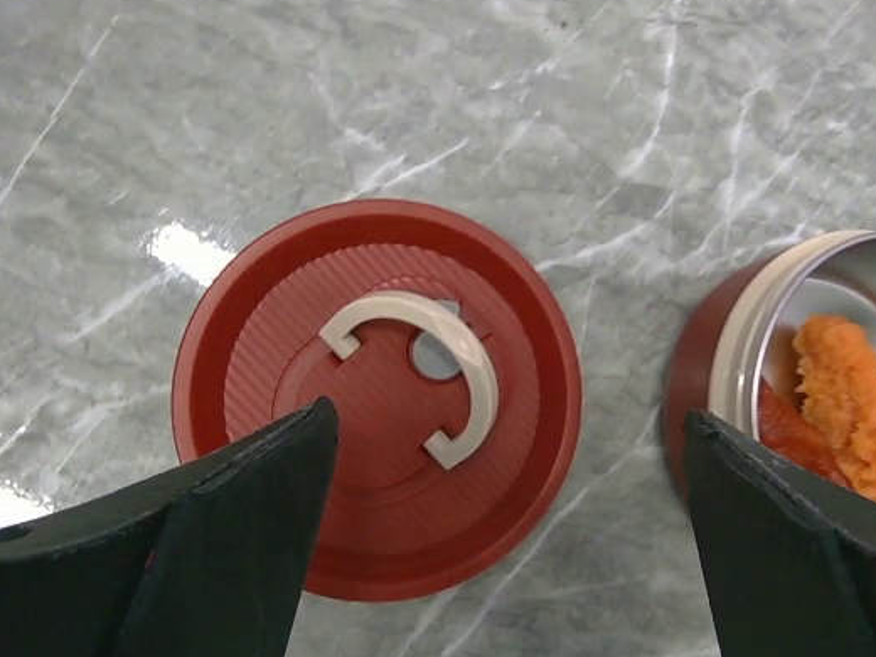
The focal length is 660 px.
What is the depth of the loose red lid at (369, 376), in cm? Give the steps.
Real size ≈ 11.3 cm
Endpoints: (245, 249), (525, 536)
Size in the image = √((525 − 245)² + (536 − 249)²) = 401 px
Distance from the camera = focal length × real size ÷ size in the image = 660 × 11.3 ÷ 401 = 18.6 cm
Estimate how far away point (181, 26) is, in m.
0.199
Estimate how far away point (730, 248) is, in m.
0.244
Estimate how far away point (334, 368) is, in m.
0.190
